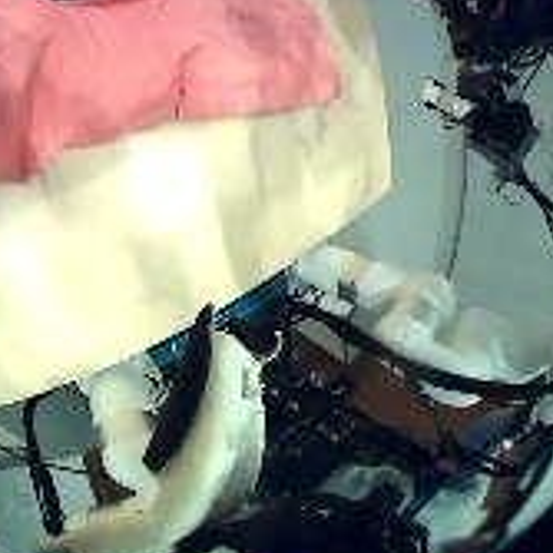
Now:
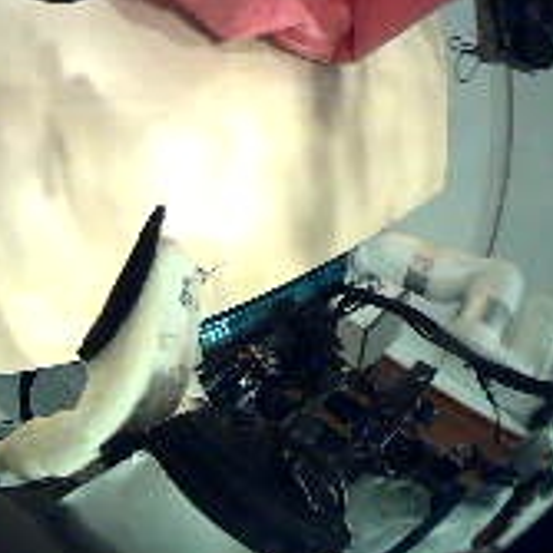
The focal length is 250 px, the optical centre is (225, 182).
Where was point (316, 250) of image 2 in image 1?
[239, 278]
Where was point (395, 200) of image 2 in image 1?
[326, 215]
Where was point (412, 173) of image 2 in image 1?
[344, 186]
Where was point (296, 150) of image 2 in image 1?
[197, 204]
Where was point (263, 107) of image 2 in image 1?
[157, 178]
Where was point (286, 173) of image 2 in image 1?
[191, 226]
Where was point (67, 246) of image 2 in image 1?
[28, 309]
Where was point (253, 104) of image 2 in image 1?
[146, 178]
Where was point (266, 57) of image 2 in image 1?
[153, 134]
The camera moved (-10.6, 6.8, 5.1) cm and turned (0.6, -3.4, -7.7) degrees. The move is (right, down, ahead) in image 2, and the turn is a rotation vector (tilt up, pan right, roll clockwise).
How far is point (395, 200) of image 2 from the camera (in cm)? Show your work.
Match in image 1: (326, 215)
Lens distortion: too large to triangulate
Depth by eye ~ 43.4 cm
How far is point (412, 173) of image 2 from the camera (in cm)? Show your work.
Match in image 1: (344, 186)
Lens distortion: too large to triangulate
Depth by eye ~ 45.1 cm
